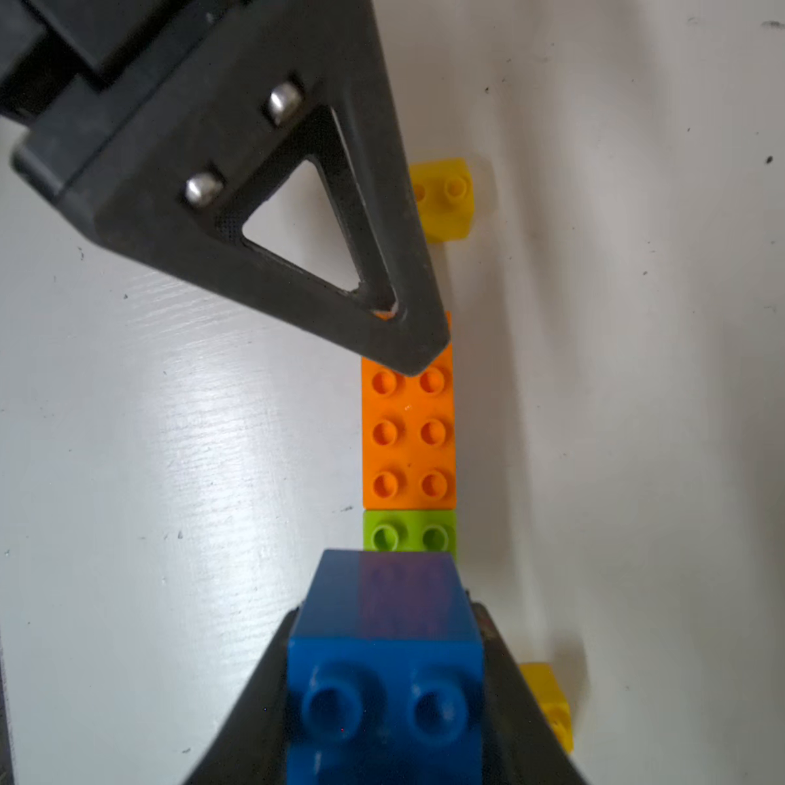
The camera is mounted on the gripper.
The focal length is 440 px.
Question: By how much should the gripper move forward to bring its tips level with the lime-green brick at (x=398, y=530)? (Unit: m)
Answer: 0.047m along the approach axis.

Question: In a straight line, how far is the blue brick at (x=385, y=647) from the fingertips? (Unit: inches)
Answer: roughly 1.0in

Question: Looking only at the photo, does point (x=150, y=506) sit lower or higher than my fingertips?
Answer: In the photo, point (x=150, y=506) appears higher than the fingertips.

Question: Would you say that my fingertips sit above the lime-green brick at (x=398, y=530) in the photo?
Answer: No.

